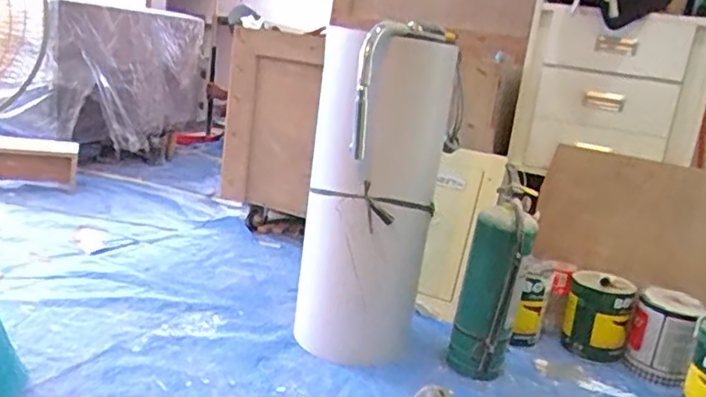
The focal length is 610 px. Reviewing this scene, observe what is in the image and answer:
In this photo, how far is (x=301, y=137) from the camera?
1.844m

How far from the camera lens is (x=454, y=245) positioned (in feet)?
5.431

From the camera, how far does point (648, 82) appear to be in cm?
164.8

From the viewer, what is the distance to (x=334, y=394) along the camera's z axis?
131.0 centimetres

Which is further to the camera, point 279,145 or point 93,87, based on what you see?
point 93,87

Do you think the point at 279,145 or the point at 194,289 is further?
the point at 279,145

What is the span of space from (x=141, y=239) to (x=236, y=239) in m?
0.316

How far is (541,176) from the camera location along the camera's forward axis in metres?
1.759

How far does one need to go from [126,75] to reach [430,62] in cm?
171.7

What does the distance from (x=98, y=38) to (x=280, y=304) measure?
4.645 ft

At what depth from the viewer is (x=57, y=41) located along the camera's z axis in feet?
7.727

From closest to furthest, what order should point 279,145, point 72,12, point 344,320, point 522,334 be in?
point 344,320, point 522,334, point 279,145, point 72,12

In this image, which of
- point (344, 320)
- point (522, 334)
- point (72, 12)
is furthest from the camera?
point (72, 12)

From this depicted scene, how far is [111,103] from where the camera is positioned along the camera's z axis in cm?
246.6

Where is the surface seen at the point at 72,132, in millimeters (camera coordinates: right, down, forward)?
(-1115, -263, 2413)

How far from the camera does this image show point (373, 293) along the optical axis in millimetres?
1401

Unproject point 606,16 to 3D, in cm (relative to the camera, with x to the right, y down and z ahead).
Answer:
(59.6, -42.7, 142.9)

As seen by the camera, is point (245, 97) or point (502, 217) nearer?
point (502, 217)

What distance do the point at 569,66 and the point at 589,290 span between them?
23.48 inches

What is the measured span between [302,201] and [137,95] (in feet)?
3.651

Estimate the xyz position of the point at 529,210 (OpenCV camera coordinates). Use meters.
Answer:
(0.408, 0.028, 1.408)

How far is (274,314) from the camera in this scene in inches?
63.93

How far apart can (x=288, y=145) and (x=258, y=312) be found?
0.548 m
